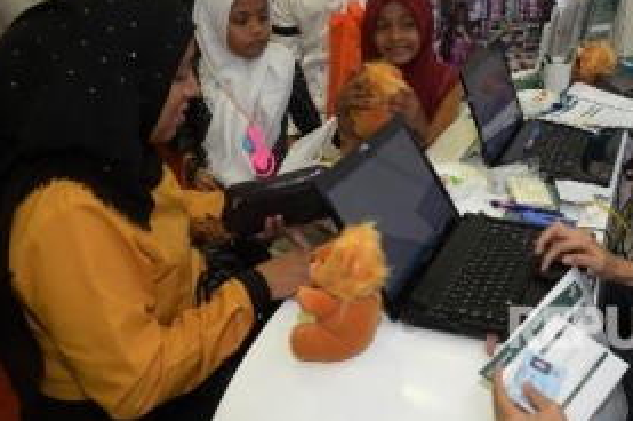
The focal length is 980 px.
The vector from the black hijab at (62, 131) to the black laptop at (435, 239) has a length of 0.6 meters.
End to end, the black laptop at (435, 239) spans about 0.4 meters.
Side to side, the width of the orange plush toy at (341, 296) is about 0.1 meters.
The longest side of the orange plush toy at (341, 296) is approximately 0.2 meters.
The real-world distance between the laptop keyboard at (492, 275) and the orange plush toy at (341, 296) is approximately 0.3 meters.
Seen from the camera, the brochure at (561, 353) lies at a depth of 1.3 meters.
